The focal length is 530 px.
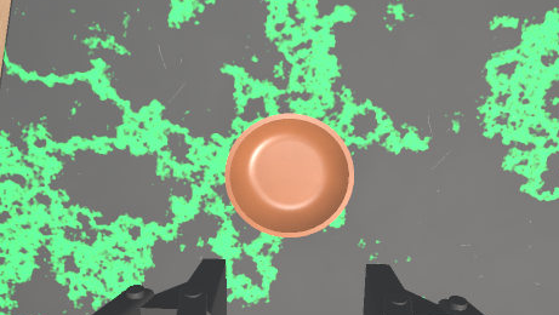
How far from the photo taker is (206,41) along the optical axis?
301 mm

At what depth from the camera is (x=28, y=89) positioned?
30.8 centimetres

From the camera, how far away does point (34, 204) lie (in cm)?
32.6

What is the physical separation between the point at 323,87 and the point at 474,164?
10.3 cm

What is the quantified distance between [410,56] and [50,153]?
0.221 m

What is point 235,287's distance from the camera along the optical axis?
1.113 feet

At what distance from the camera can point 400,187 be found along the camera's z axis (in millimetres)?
321

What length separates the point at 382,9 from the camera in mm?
295

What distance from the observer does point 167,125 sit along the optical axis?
31.3 cm

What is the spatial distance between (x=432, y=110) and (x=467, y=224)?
0.076 m

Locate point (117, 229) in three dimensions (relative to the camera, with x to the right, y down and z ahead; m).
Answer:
(-0.101, 0.045, 0.330)

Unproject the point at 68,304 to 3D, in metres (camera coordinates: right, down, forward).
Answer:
(-0.136, 0.095, 0.343)

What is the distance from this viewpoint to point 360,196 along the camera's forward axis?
0.323 metres
